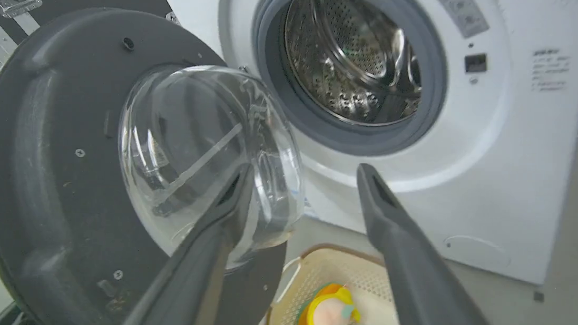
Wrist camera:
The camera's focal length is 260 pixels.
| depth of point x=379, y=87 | 0.792 m |
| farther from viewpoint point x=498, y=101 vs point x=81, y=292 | point x=498, y=101 |
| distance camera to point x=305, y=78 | 0.593 m |
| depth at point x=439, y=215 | 0.477 m |
